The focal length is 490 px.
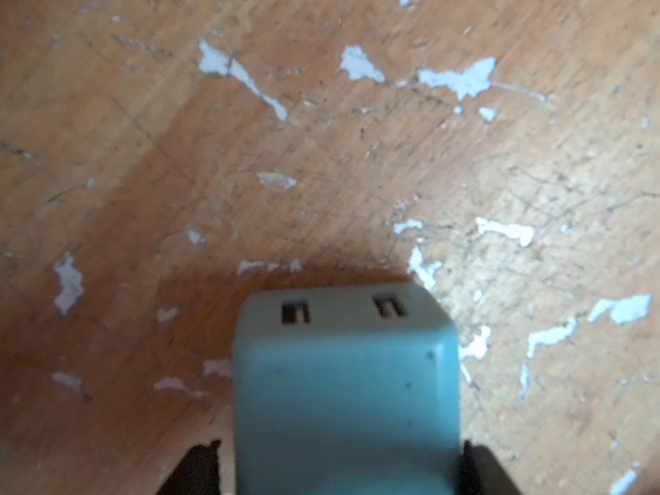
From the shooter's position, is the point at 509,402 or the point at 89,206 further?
the point at 509,402

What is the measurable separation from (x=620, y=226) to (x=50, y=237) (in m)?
0.123

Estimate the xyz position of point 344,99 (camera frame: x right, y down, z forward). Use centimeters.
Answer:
(0.3, -2.9, 9.8)

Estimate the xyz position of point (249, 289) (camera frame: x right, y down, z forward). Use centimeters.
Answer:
(-1.7, 0.8, 10.6)

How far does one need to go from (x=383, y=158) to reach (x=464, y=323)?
1.59 inches

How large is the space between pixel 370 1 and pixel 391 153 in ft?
0.095

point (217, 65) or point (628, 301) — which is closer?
point (217, 65)

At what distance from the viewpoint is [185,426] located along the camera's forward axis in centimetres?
11.3

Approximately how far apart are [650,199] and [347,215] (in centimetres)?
7.0

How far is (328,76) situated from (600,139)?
6.2 centimetres

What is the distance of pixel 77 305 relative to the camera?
4.05 inches

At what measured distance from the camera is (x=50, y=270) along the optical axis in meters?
0.100

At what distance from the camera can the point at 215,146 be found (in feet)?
0.320

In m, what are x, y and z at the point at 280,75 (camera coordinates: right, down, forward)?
(-0.010, -0.033, 0.095)

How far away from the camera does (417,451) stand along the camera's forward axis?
8.7cm

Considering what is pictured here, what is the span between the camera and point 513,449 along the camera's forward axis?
0.410ft

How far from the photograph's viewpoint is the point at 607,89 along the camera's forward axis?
0.342 feet

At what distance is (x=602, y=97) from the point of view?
104 mm

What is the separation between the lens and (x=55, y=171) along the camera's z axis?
0.095 meters

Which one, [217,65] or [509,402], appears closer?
[217,65]

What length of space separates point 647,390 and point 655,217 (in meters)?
0.041
